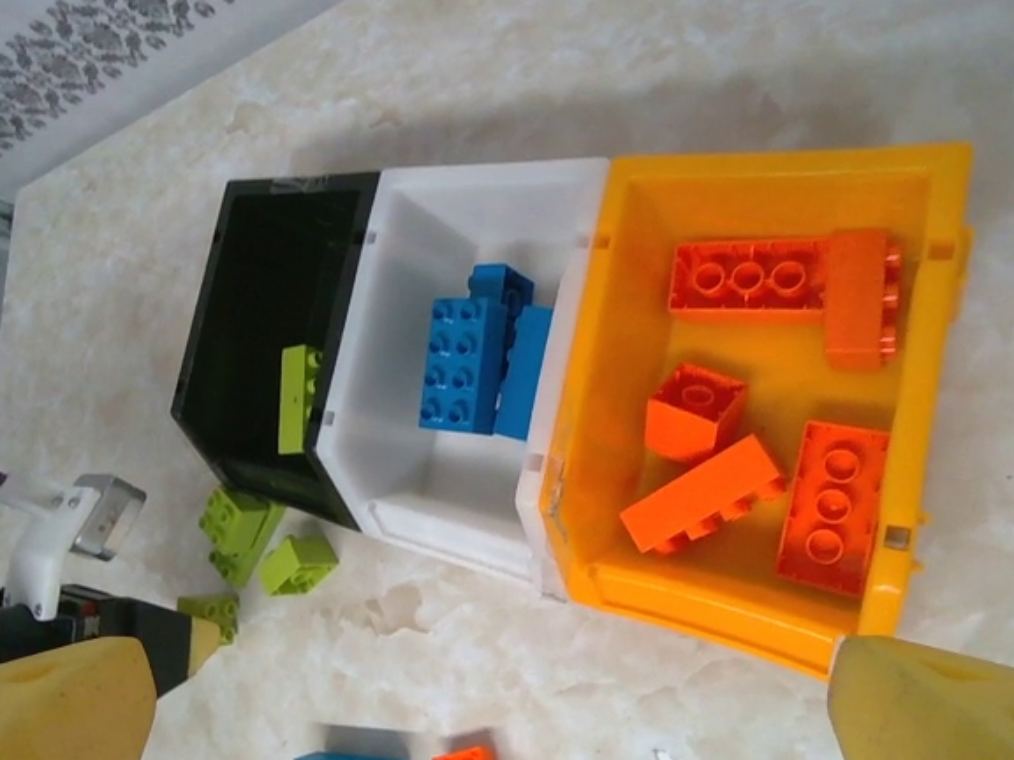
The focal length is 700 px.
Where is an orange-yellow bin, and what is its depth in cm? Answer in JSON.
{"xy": [720, 591], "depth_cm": 25.9}
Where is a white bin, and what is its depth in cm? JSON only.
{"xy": [446, 495], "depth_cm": 37.7}
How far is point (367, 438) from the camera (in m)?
0.341
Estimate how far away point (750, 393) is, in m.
0.302
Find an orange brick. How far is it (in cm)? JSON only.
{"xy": [717, 491], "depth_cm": 27.3}
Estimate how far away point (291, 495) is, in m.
0.391
